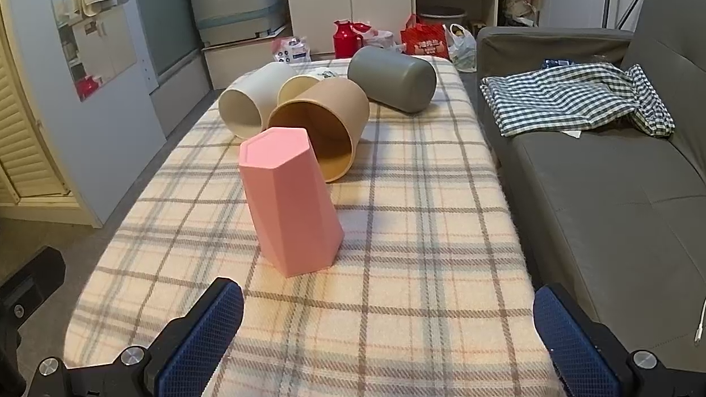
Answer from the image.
In a coordinate system for this image where y increases upward, would the pink hexagonal cup at column 293, row 213 get a higher y value than the white cup at column 249, row 96?
No
For an observer way out past the pink hexagonal cup at column 293, row 213 and the white cup at column 249, row 96, facing the camera, which would be the foreground object, the white cup at column 249, row 96 or the pink hexagonal cup at column 293, row 213?
The white cup
Which of the white cup at column 249, row 96 or the pink hexagonal cup at column 293, row 213 could a straight wire from the camera reach using the shorter length?
The pink hexagonal cup
